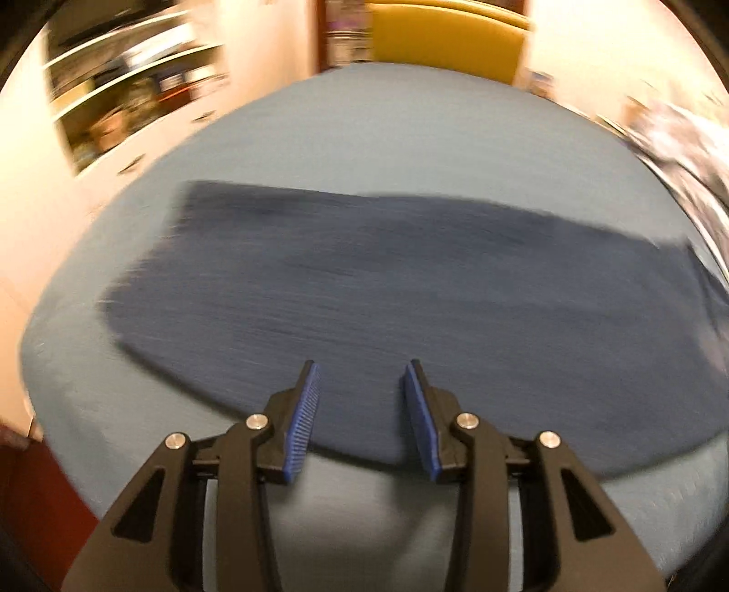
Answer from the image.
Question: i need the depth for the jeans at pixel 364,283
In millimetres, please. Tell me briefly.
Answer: Looks like 159 mm.

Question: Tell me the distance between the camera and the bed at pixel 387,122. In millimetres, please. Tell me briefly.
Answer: Estimated at 342 mm.

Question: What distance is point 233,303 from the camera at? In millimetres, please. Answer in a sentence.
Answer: Point 233,303 sits about 148 mm away.

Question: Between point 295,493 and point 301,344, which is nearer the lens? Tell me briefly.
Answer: point 295,493

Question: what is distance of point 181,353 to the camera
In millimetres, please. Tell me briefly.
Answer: Roughly 127 mm from the viewpoint.

